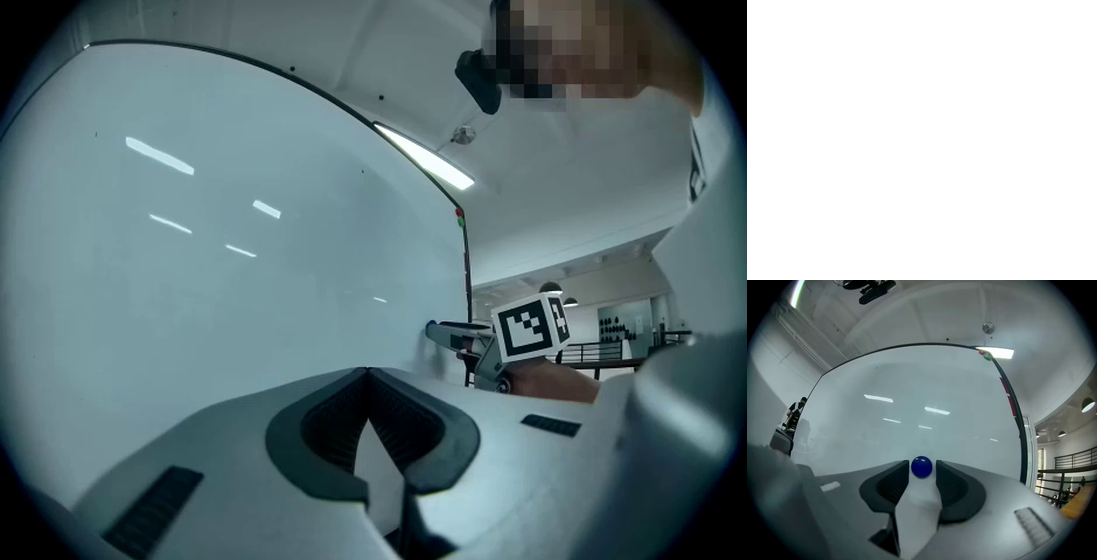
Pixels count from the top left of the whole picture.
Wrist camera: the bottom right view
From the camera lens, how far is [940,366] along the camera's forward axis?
0.187 metres

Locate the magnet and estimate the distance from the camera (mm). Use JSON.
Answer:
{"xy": [921, 467], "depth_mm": 100}

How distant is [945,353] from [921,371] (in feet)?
0.373

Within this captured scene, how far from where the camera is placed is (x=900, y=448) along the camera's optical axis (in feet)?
0.399

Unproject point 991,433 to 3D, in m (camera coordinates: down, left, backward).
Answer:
(0.024, -0.116, -0.114)

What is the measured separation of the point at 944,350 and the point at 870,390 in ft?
0.835

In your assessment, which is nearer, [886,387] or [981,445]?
[981,445]

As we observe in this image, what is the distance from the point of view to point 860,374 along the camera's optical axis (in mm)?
221

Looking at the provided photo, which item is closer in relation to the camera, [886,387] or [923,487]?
[923,487]

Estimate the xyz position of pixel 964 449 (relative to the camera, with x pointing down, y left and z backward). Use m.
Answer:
(0.044, -0.063, -0.112)

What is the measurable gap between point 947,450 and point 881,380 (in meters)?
0.214

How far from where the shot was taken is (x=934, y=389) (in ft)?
0.520

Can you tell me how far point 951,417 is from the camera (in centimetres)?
13.3

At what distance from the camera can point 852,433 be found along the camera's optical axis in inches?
5.50

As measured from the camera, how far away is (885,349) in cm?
27.1

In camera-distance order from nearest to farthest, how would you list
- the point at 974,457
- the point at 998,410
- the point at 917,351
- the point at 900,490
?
the point at 900,490
the point at 974,457
the point at 998,410
the point at 917,351

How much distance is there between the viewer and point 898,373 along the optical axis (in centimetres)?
19.1

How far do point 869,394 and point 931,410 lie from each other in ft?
0.504
